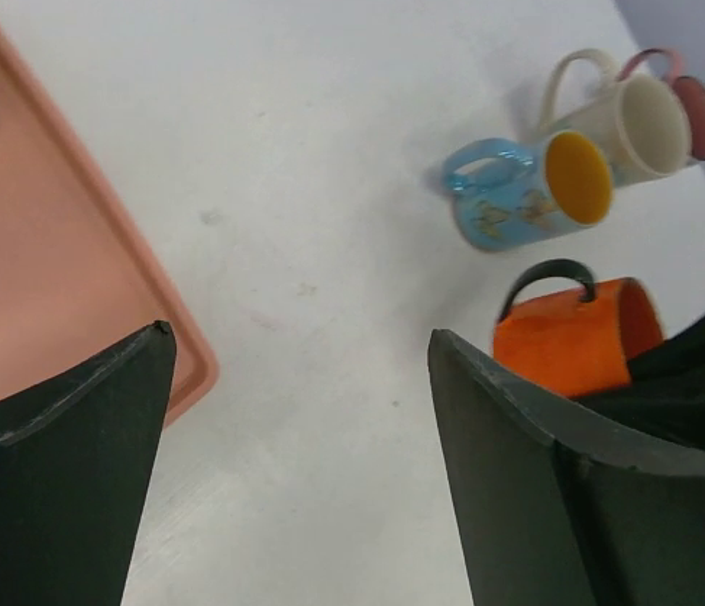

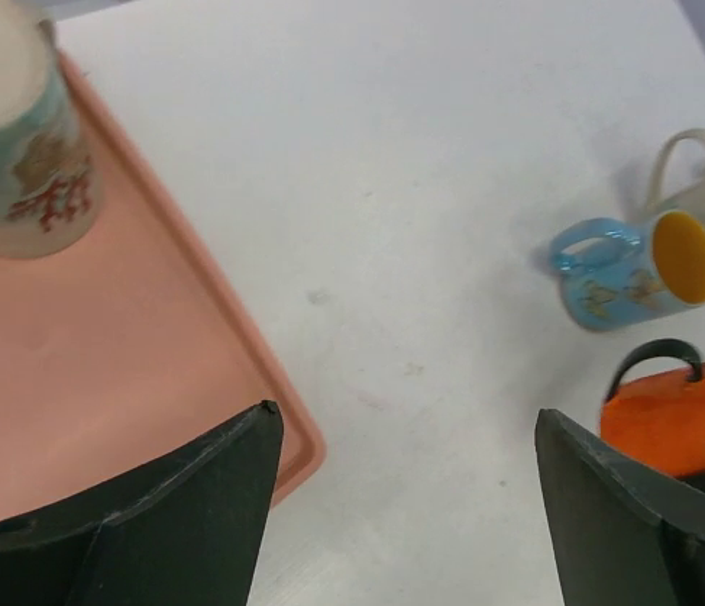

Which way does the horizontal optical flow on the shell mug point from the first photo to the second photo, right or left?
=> Right.
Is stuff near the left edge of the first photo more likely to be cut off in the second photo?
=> No.
